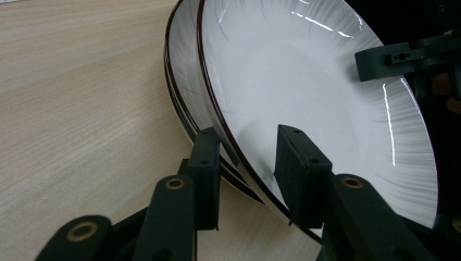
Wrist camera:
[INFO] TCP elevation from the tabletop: 5.0 centimetres
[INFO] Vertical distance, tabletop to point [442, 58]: 9.2 centimetres
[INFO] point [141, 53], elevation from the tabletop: 0.0 centimetres
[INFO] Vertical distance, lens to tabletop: 14.0 centimetres
